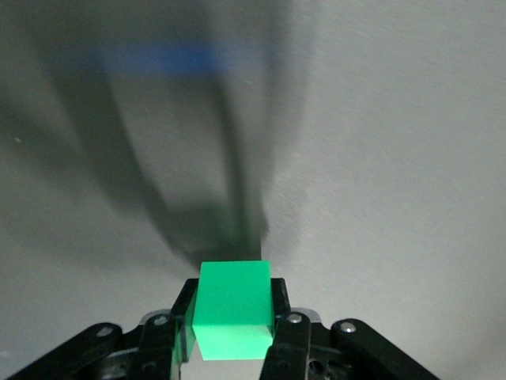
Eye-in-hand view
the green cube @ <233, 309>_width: 3 centimeters
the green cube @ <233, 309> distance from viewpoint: 13 centimeters
